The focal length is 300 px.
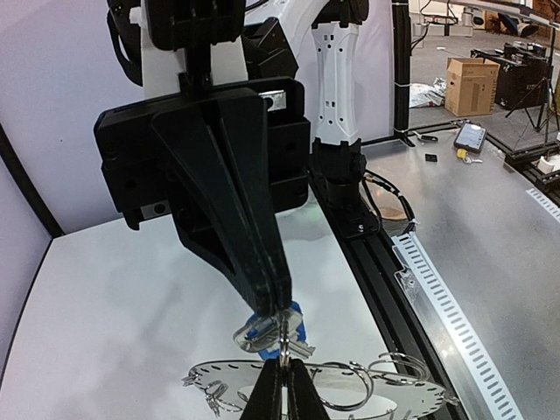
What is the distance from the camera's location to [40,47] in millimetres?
448

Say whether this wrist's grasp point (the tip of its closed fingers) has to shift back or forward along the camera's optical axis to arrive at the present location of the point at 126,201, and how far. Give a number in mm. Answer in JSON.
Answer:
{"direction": "forward", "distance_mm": 45}

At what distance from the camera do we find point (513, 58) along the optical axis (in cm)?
221.7

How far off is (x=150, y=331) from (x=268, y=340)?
16.00 inches

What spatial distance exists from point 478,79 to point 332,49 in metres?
2.649

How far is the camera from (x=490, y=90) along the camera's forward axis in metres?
2.177

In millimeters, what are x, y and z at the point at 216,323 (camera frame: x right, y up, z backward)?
(-86, -171, -432)

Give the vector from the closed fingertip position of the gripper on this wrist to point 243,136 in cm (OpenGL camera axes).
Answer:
(-1.3, 8.0, -1.2)

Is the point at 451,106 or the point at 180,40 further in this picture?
the point at 451,106

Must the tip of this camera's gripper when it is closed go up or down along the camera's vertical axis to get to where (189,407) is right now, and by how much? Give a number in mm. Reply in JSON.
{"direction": "down", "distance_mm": 206}

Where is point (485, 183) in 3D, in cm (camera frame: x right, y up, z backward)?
(47.2, 6.2, -55.1)

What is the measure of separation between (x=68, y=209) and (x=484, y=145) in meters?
1.149

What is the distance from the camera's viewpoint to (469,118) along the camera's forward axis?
7.553ft

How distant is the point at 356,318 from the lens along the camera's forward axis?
39.9 centimetres

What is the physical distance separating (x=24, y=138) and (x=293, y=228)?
696 mm

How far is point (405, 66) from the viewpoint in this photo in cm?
62.7

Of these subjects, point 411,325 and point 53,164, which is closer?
point 411,325

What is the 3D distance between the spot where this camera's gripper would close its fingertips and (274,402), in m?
0.028

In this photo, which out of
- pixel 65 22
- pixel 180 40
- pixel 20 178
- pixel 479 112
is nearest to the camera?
pixel 180 40

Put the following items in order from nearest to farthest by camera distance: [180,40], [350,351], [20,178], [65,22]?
[180,40] < [350,351] < [65,22] < [20,178]

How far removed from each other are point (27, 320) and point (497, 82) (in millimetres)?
3719

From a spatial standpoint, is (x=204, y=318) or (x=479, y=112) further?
(x=479, y=112)

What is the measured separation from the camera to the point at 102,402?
33.8 centimetres

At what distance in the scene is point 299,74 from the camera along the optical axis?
62.8 centimetres

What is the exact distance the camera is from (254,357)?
38.0cm

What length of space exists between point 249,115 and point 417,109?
289.5cm

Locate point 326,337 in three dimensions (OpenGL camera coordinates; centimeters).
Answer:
(7.4, -17.3, -38.4)
